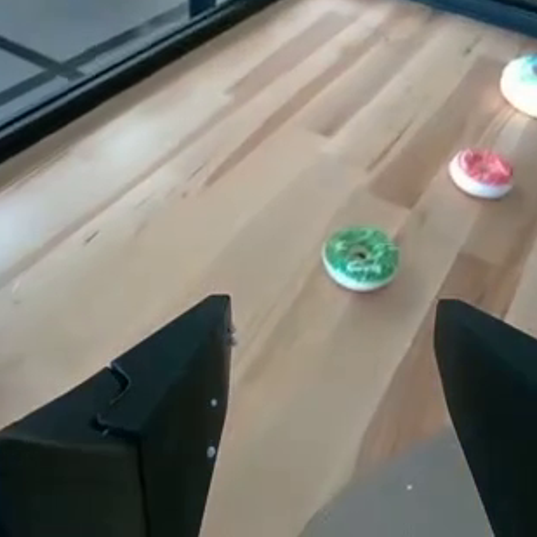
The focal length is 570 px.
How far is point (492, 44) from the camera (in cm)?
63.9
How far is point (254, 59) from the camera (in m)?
0.565
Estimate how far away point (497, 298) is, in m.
0.364
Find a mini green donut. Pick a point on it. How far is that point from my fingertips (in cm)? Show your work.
Where the fingertips would meet: pixel (346, 328), depth: about 11.0 cm
Mini green donut: pixel (362, 251), depth: about 35.9 cm
Ahead = object depth - fingertip depth = 35.9 - 11.0 = 24.9 cm
Right of the fingertips: about 3.3 cm
Down from the fingertips: about -0.6 cm
Distance = sqrt(ahead^2 + right^2 + down^2) = sqrt(24.9^2 + 3.3^2 + (-0.6)^2) = 25.1 cm
